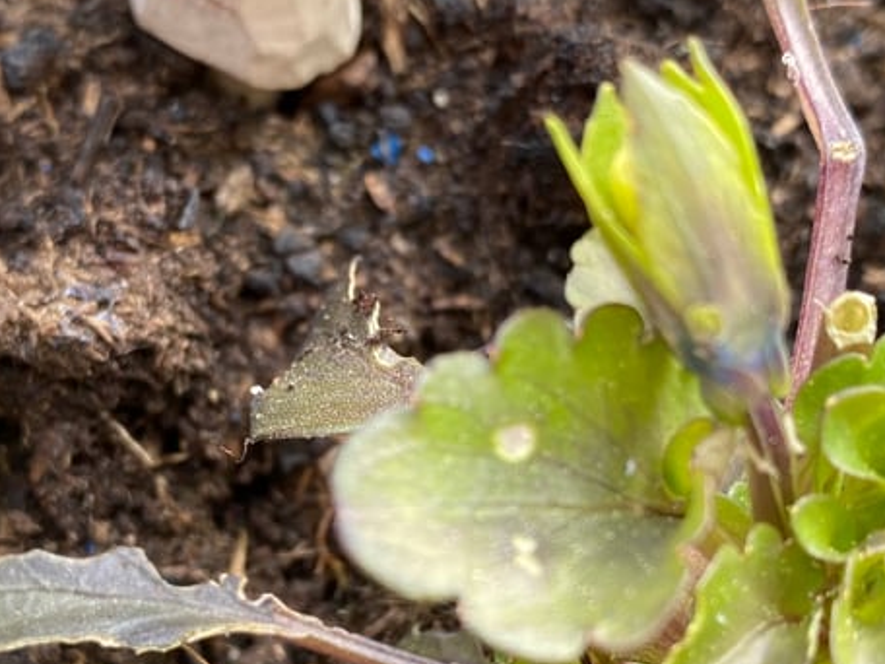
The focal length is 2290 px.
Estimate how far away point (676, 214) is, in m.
0.153
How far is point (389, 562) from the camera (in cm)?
15.4
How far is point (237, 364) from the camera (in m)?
0.216
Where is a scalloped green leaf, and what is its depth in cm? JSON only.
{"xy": [534, 486], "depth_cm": 16.3}
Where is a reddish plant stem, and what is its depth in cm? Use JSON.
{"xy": [821, 123], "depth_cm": 19.5}
